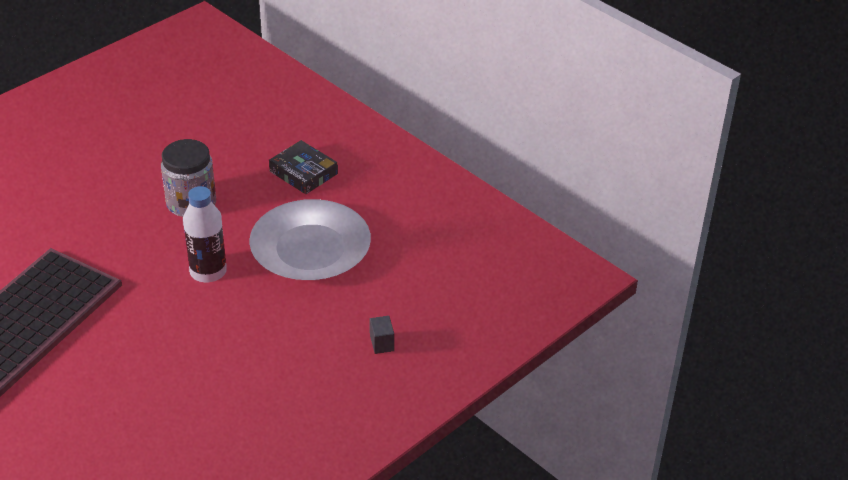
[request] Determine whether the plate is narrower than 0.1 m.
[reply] Nope.
